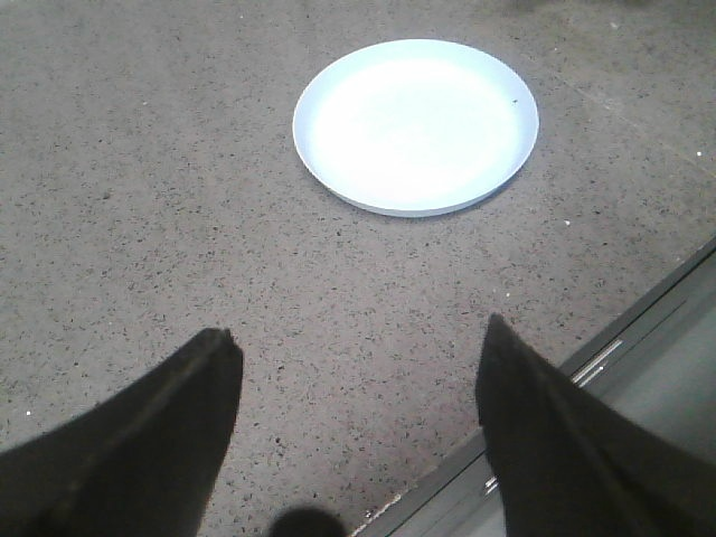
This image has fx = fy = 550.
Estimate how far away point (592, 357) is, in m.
0.32
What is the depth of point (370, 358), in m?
0.33
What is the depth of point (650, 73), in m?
0.45
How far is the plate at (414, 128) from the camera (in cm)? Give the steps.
Actual span ≈ 18.2 cm
Edge pixels: (293, 128), (537, 128)
Span in pixels = 537 − 293 = 244 px
Depth = focal length × actual span ÷ span in pixels = 550 × 18.2 ÷ 244 = 41.0 cm
